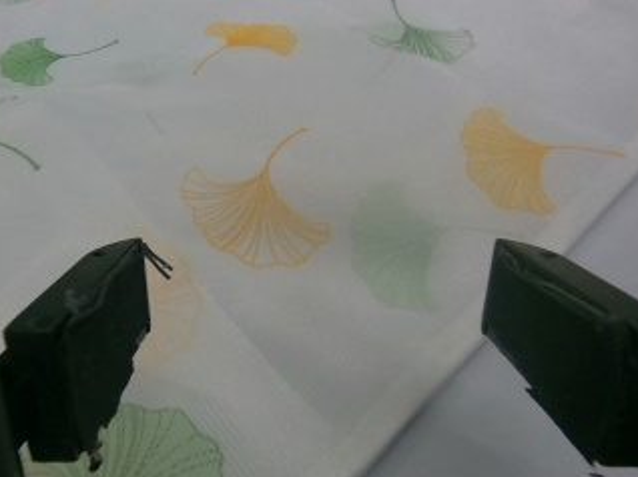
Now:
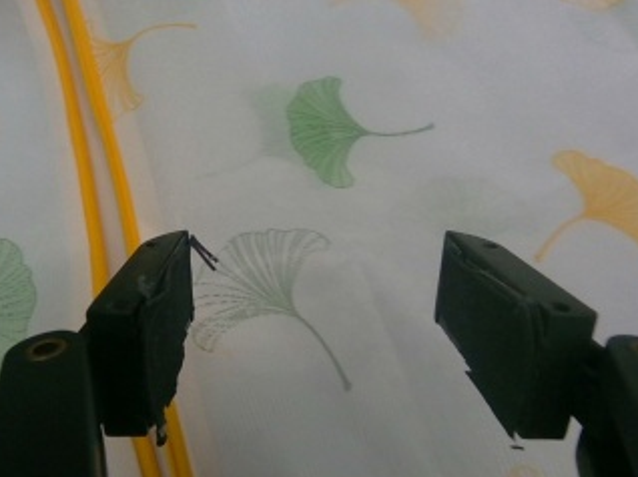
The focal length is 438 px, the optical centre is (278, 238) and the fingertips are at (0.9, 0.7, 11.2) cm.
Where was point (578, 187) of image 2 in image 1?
[225, 37]
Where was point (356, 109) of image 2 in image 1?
[55, 48]
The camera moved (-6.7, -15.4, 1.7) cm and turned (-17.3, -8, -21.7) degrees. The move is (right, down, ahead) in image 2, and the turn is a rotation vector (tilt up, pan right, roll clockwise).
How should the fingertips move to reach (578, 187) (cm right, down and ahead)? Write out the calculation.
Same point in image 1: (225, 37)
Lens distortion: small
Corrected for the turn = (225, 37) rotated by (17.3, 8, 21.7) degrees = (405, -149)
Shift in y = -149 - 187 = -336 px
Pixels from centre = -149 - 238 = -387 px
Depth = (focal length * move down - pixels from centre * move ahead) / shift = (438 * (-15.4) - (-387) * 1.7) / (-336) = (-6745.2 - (-657.9)) / (-336) = -6087.3 / (-336) = 18.1 cm
Right of the camera ~ 12.6 cm
Down from the camera ~ -2.1 cm
Offset = (right, down, depth) - fingertips = (12.6, -2.1, 18.1) - (0.9, 0.7, 11.2) = (11.7, -2.8, 6.9) cm
Between the fingers? no
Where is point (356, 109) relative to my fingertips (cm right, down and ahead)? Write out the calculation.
Same point in image 1: (55, 48)
Lens distortion: small
Corrected for the turn = (55, 48) rotated by (17.3, 8, 21.7) degrees = (211, -197)
Shift in y = -197 - 109 = -306 px
Pixels from centre = -197 - 238 = -435 px
Depth = (focal length * move down - pixels from centre * move ahead) / shift = (438 * (-15.4) - (-435) * 1.7) / (-306) = (-6745.2 - (-739.5)) / (-306) = -6005.7 / (-306) = 19.6 cm
Right of the camera = (x - centre x) * depth / focal length = (356 - 278) * 19.6 / 438 = 3.5 cm
Down from the camera = (y - centre y) * depth / focal length = (109 - 238) * 19.6 / 438 = -5.8 cm
Offset = (right, down, depth) - fingertips = (3.5, -5.8, 19.6) - (0.9, 0.7, 11.2) = (2.6, -6.5, 8.4) cm
Between the fingers? no
